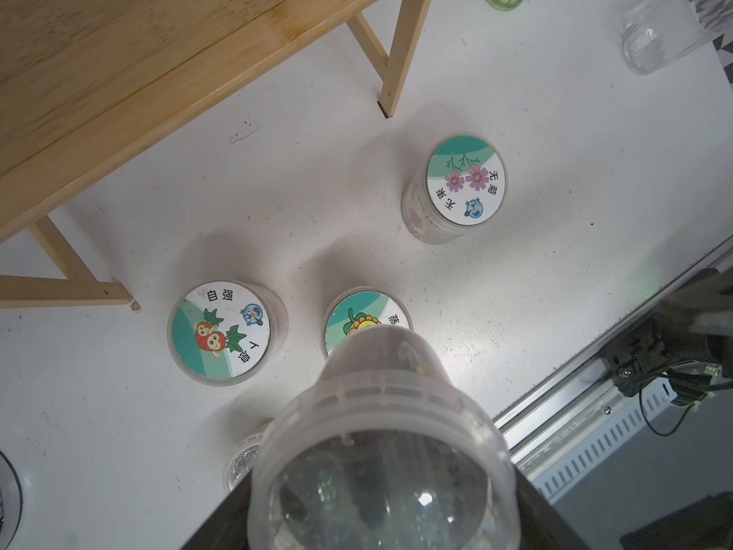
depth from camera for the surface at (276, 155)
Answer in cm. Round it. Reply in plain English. Seen from the camera, the surface at (276, 155) lies at a depth of 35 cm.
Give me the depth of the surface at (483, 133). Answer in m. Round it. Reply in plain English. The surface at (483, 133) has a depth from the camera of 0.38 m.
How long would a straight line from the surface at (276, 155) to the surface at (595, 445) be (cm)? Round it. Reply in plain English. Taking depth into account, the surface at (276, 155) and the surface at (595, 445) are 51 cm apart.
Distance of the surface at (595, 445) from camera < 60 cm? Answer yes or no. Yes.
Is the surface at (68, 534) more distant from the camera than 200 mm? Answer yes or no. Yes.
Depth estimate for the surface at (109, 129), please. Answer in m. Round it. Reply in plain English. In camera coordinates, the surface at (109, 129) has a depth of 0.16 m.
